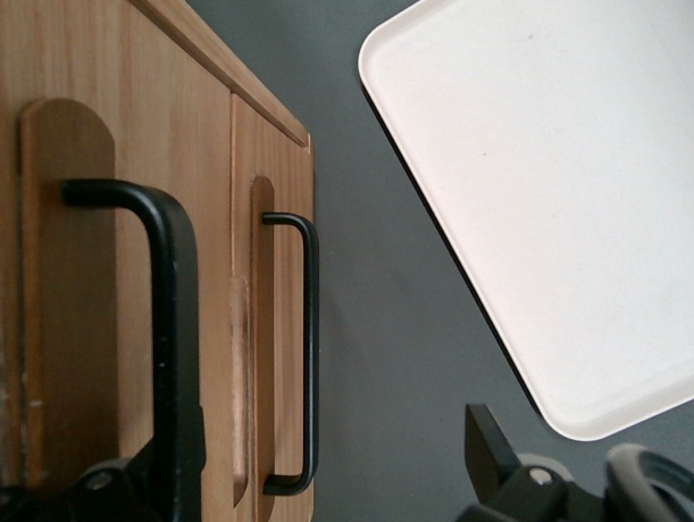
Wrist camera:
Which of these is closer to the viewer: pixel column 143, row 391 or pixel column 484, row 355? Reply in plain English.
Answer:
I'd say pixel column 143, row 391.
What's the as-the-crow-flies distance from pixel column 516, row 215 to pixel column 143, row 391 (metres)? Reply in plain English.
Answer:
roughly 0.304 m
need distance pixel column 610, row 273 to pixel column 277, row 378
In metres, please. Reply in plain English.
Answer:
Close to 0.271 m.
